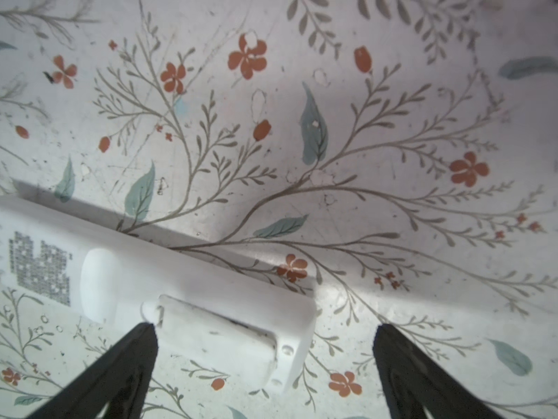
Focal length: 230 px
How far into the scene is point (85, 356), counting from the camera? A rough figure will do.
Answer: 156 millimeters
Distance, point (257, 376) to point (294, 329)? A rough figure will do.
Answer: 32 millimeters
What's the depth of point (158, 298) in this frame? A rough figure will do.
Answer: 112 millimeters
